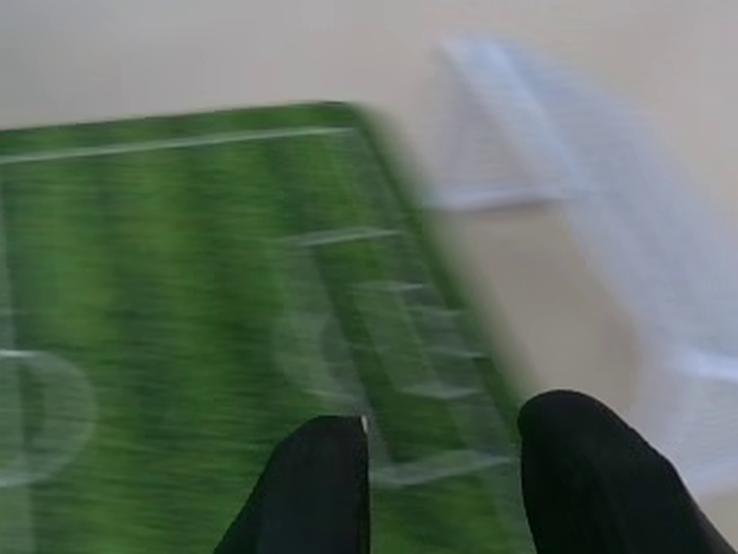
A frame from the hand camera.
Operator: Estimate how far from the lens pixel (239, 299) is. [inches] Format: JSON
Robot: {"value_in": 8.2}
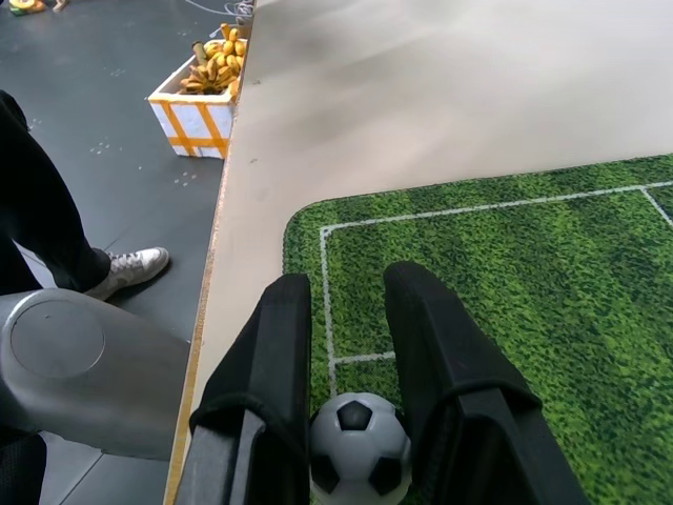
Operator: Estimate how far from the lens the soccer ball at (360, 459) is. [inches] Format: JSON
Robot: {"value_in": 2.8}
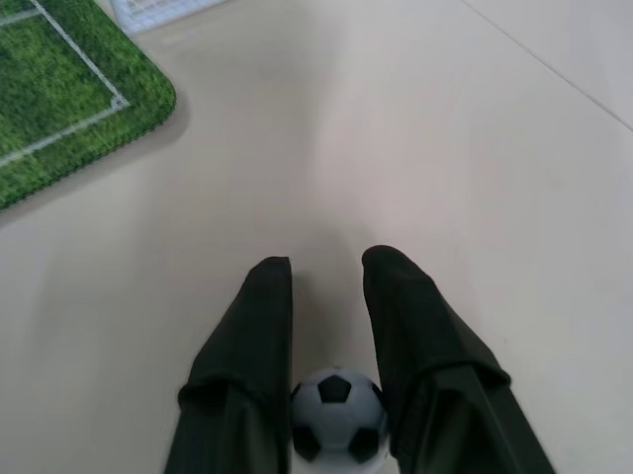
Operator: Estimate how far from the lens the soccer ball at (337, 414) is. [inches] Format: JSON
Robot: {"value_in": 2.8}
